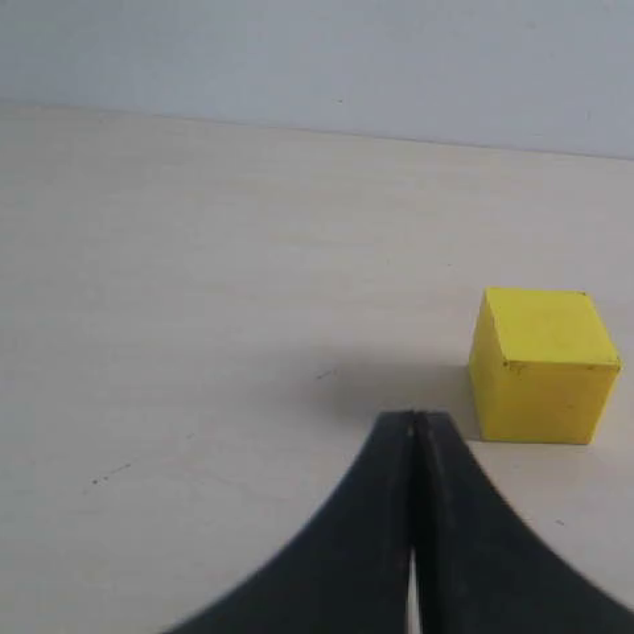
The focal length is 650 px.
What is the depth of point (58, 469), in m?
0.310
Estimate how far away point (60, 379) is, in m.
0.355
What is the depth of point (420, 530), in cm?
9.7
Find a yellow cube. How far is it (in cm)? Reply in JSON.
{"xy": [543, 366], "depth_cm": 31.9}
